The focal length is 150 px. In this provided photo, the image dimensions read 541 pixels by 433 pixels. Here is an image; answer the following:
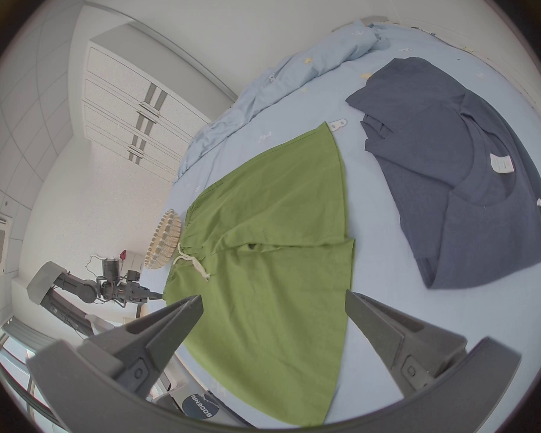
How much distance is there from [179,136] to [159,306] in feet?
5.16

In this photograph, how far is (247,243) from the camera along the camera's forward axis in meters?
0.27

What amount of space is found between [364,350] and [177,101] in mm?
1692

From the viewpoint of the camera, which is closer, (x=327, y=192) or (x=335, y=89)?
(x=327, y=192)

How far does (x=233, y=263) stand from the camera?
28.3 centimetres

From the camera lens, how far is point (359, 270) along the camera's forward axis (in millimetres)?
159

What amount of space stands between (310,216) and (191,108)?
1478 millimetres

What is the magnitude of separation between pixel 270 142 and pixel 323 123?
0.16m

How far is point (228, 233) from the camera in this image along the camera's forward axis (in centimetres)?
29.1

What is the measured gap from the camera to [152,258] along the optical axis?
466 mm

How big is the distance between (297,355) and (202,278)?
27.6 cm

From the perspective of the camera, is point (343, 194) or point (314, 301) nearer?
point (314, 301)

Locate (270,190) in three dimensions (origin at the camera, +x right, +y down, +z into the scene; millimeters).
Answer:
(0, -50, 298)

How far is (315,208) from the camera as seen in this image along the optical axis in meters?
0.21

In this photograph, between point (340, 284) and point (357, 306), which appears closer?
point (357, 306)

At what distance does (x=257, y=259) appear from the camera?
258 mm

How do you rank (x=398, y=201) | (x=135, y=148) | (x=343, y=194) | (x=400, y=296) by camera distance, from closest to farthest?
(x=400, y=296) < (x=398, y=201) < (x=343, y=194) < (x=135, y=148)

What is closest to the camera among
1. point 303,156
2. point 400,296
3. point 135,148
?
point 400,296

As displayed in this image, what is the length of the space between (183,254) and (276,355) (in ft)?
1.27

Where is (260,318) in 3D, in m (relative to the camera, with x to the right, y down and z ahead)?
(-0.015, 0.156, 0.207)

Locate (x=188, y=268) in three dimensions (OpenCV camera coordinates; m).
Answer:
(-0.228, 0.145, 0.384)

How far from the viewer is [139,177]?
196.8 cm

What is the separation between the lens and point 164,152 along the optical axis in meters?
1.58
